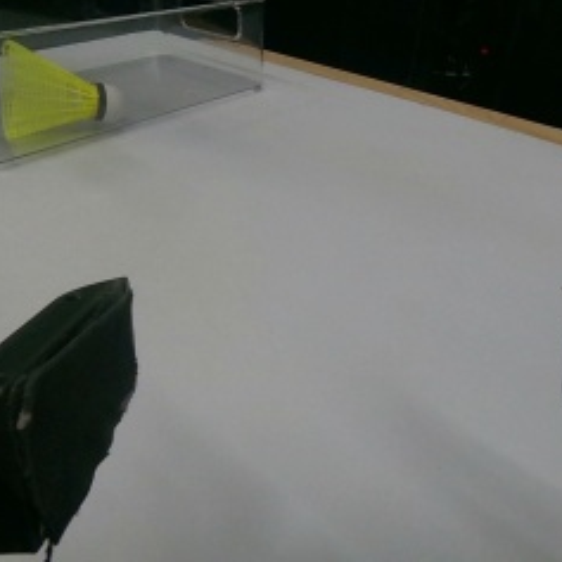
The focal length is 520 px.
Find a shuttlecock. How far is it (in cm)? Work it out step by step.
Position in the image: (39, 93)
Opposite edges: (1, 90), (115, 90)
Size in the image = 115 − 1 = 114 px
Actual size ≈ 7.6 cm
Distance = focal length × actual size / size in the image = 520 × 7.6 / 114 = 34.7 cm
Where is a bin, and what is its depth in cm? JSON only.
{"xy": [188, 41], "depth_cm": 39.2}
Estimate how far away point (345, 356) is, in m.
0.20
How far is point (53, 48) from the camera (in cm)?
31.9
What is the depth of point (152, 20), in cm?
35.9
